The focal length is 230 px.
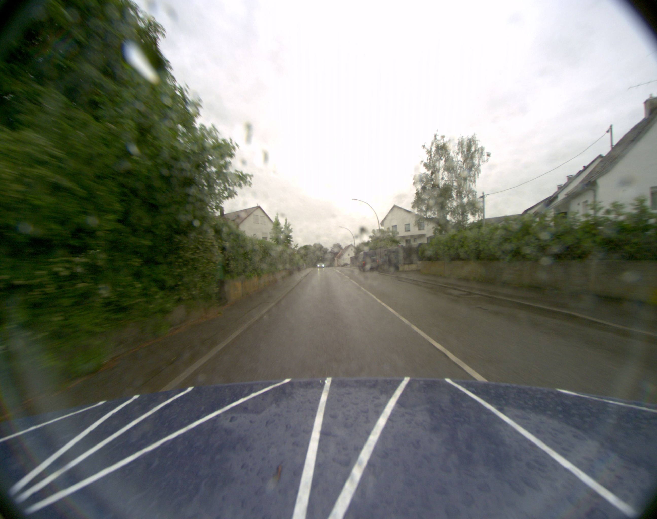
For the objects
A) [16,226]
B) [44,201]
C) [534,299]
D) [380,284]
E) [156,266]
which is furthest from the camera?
[380,284]

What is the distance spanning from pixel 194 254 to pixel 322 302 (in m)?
4.99

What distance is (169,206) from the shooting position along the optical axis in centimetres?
489

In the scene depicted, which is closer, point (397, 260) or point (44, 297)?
point (44, 297)

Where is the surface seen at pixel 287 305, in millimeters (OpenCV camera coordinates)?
(-1655, 1664, 8926)

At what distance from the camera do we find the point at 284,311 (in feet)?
25.6

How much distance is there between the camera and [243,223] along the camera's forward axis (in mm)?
33600

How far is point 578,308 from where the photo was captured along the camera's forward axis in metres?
6.22

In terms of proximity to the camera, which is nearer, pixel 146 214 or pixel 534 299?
pixel 146 214

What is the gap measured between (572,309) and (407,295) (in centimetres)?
508

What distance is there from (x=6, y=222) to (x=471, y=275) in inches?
581

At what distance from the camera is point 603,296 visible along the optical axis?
249 inches

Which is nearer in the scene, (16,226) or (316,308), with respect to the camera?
(16,226)

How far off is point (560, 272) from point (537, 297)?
1.06 meters

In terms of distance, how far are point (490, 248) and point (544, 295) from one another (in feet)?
11.0

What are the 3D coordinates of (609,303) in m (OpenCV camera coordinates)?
(7.51, 1.12, 6.19)

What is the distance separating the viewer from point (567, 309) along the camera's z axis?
20.7 ft

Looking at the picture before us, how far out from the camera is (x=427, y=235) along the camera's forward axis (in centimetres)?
3854

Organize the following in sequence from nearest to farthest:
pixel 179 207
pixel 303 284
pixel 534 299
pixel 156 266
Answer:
pixel 179 207 < pixel 156 266 < pixel 534 299 < pixel 303 284

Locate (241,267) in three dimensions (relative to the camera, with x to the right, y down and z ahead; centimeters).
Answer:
(-373, 25, 974)

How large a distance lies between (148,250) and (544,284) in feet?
38.3

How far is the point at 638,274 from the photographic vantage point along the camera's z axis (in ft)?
18.5

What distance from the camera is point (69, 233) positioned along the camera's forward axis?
2.92 metres
